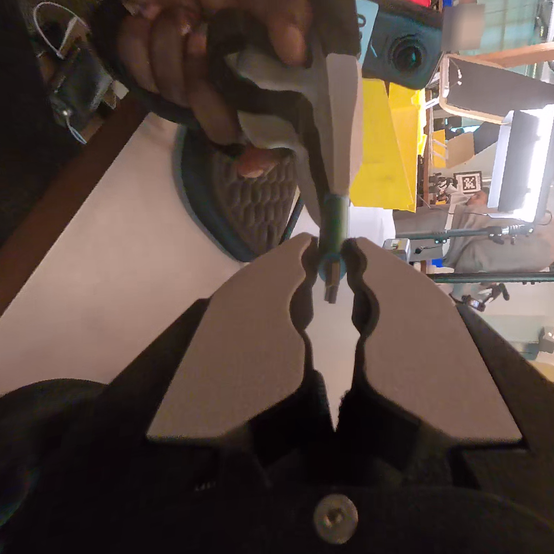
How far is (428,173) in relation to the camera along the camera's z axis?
2.512 m

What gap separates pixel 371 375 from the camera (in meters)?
0.073

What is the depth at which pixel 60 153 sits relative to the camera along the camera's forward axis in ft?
0.694

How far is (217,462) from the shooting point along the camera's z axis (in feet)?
0.214

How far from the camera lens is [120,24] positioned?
17.4 cm

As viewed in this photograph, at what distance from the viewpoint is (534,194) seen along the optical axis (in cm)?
79.2

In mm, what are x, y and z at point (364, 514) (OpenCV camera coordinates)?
(13, 32, 51)

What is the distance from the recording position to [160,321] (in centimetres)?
23.6

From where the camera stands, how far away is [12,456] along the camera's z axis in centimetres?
15.2

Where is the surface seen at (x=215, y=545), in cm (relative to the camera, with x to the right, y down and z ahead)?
(-0.7, 3.4, 5.0)

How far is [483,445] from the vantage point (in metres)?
0.059
